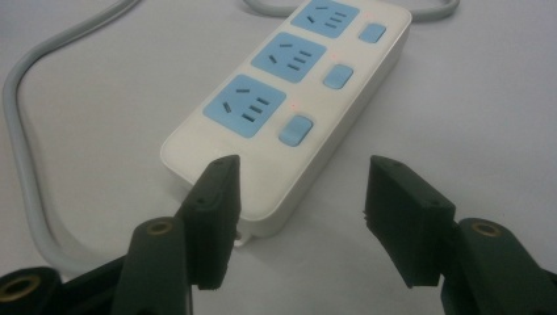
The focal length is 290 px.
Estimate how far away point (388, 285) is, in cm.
12.9
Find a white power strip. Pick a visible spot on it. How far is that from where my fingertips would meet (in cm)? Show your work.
Where the fingertips would meet: pixel (300, 173), depth: about 11.2 cm
White power strip: pixel (275, 118), depth: about 14.6 cm
Forward = object depth - fingertip depth = 14.6 - 11.2 = 3.4 cm
Right of the fingertips: about -1.0 cm
Down from the fingertips: about -2.6 cm
Straight-line distance = sqrt(forward^2 + right^2 + down^2) = sqrt(3.4^2 + (-1.0)^2 + (-2.6)^2) = 4.4 cm
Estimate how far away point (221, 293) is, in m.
0.135
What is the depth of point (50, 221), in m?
0.162
